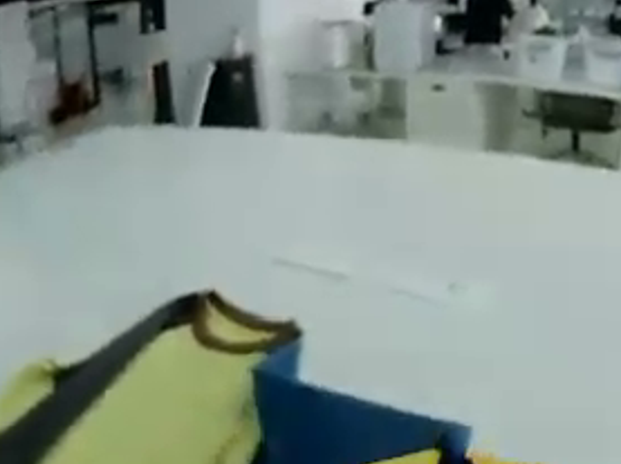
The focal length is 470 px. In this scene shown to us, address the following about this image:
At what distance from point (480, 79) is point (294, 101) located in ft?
4.520

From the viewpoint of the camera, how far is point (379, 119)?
3.307m

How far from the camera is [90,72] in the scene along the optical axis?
570.7 centimetres

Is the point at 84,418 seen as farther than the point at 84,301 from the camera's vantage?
No

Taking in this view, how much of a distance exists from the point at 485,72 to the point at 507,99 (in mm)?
507

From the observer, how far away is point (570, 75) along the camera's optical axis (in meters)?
2.067

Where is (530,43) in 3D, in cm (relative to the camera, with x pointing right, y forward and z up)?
(103.4, 205.2, 96.2)

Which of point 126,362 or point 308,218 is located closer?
point 126,362

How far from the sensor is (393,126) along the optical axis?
122.12 inches

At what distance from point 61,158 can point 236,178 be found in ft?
3.196

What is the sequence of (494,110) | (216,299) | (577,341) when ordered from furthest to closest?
1. (494,110)
2. (216,299)
3. (577,341)

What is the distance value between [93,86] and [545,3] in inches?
258.09

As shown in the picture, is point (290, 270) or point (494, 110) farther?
point (494, 110)

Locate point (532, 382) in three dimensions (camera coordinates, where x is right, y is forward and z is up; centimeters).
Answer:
(20.1, 39.2, -14.2)

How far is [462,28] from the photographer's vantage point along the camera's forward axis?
4351mm

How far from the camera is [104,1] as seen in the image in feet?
17.783

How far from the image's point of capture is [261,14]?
112.10 inches

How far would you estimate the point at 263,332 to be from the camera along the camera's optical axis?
52.4 cm

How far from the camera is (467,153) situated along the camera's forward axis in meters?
1.049

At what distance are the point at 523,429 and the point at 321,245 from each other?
16.74 inches

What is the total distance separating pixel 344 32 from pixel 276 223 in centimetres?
222.9

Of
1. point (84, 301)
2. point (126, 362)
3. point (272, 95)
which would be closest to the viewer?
point (126, 362)

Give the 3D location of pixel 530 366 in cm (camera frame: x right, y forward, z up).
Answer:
(20.8, 41.3, -13.3)
